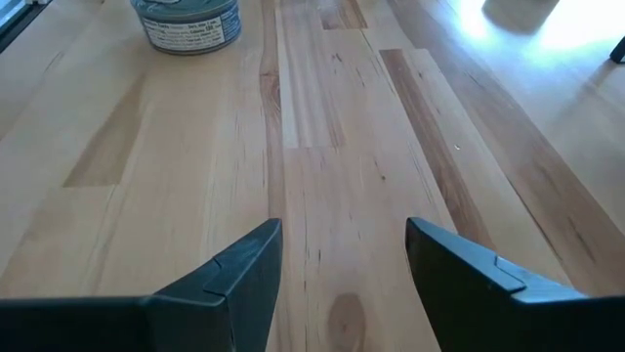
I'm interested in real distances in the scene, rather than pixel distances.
How far is the spot at pixel (291, 133) away from the spot at pixel (435, 84)? Reply in plain English.

The spot at pixel (291, 133) and the spot at pixel (435, 84) are 12.3 cm apart.

distance camera the spot at pixel (435, 84)
Reply in plain English.

Along the camera's viewing axis, the spot at pixel (435, 84) is 24.8 cm out.

Tell me how much more distant the spot at pixel (291, 133) is than the spot at pixel (497, 330). Reply in plain English.

In this image, the spot at pixel (291, 133) is behind the spot at pixel (497, 330) by roughly 14.8 cm.

The spot at pixel (81, 266) from the spot at pixel (497, 330), distance? Reply in plain English.

The spot at pixel (81, 266) and the spot at pixel (497, 330) are 17.0 cm apart.

Determine whether the spot at pixel (8, 35) or the spot at pixel (81, 266) is closer to the camera. Reply in plain English.

From the camera's viewpoint, the closer of the spot at pixel (8, 35) and the spot at pixel (81, 266) is the spot at pixel (81, 266).

whats closer to the camera the spot at pixel (552, 199) or the spot at pixel (410, 35)
Reply in plain English.

Comparing the spot at pixel (552, 199) and the spot at pixel (410, 35), the smaller distance from the camera belongs to the spot at pixel (552, 199).

